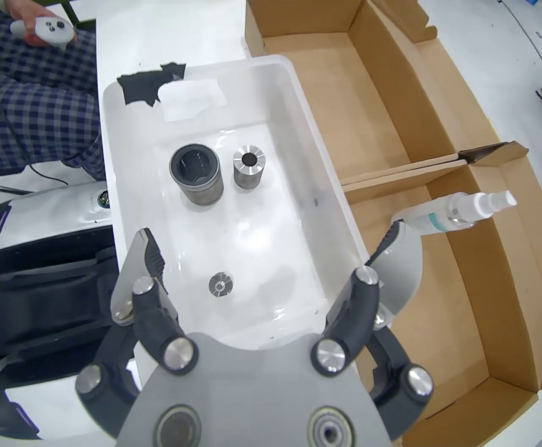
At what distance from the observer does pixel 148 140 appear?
0.894ft

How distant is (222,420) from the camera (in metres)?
0.045

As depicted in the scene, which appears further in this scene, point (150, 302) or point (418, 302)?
point (418, 302)

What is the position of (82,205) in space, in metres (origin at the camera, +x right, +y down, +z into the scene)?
(-0.432, -0.024, 0.473)

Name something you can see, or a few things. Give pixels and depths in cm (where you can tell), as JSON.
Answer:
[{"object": "dark sleeve", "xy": [195, 172], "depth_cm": 24.6}, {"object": "clear bin", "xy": [322, 169]}, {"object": "small steel cylinder", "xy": [248, 166], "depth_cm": 25.2}, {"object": "small disc", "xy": [221, 285], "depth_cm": 20.4}]

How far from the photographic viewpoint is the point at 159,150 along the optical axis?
282 millimetres

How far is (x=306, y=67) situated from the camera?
33.9 cm

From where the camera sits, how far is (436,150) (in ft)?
0.903

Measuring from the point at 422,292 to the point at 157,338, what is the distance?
0.339 meters

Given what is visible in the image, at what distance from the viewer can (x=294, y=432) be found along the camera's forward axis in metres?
0.043

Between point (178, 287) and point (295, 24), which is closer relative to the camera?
point (178, 287)

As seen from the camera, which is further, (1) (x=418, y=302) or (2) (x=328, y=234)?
(1) (x=418, y=302)

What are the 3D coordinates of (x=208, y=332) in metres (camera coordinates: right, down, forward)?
(-0.065, 0.141, 0.241)

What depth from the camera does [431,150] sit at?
0.924 ft

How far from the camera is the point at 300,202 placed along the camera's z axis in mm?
275

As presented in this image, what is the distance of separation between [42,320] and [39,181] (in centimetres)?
35.4

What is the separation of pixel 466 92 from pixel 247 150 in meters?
0.513

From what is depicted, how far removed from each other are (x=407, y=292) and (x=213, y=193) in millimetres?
209
